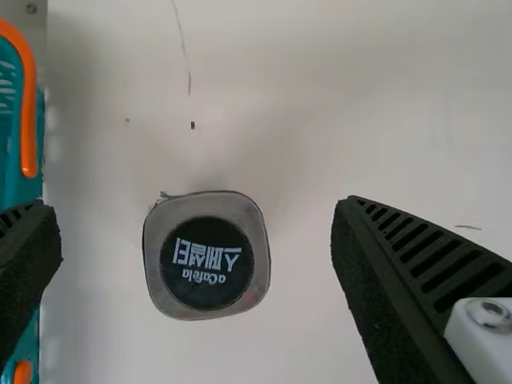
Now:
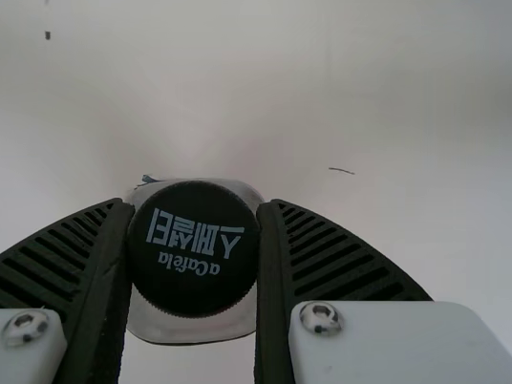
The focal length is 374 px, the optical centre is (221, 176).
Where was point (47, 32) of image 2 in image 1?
[192, 123]
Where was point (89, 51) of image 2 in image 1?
[226, 134]
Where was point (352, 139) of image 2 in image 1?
[473, 195]
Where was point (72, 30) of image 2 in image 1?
[209, 117]
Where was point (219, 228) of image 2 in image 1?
moved
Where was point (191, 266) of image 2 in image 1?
moved
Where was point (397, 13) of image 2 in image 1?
[508, 65]
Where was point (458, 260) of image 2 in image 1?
out of view
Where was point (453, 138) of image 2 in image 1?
out of view
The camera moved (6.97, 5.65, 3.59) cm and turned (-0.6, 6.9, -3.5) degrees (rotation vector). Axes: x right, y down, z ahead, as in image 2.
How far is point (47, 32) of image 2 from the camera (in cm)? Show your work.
In image 1: (192, 123)
Lens distortion: small
With the camera's turn undone = (192, 123) rotated by (0.6, -6.9, 3.5) degrees = (149, 115)
Shift in x = 149 - 47 = 102 px
Pixels from centre = 149 - 221 = -72 px
Depth = (focal length · move right - pixels from centre · move ahead) / shift = (374 · 6.97 - (-72) · 3.59) / 102 = (2606.78 - (-258.48)) / 102 = 2865.26 / 102 = 28.1 cm
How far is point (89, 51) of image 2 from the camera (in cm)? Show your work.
In image 1: (226, 134)
Lens distortion: small
With the camera's turn undone = (226, 134) rotated by (0.6, -6.9, 3.5) degrees = (184, 129)
Shift in x = 184 - 89 = 95 px
Pixels from centre = 184 - 221 = -37 px
Depth = (focal length · move right - pixels from centre · move ahead) / shift = (374 · 6.97 - (-37) · 3.59) / 95 = (2606.78 - (-132.83)) / 95 = 2739.61 / 95 = 28.8 cm
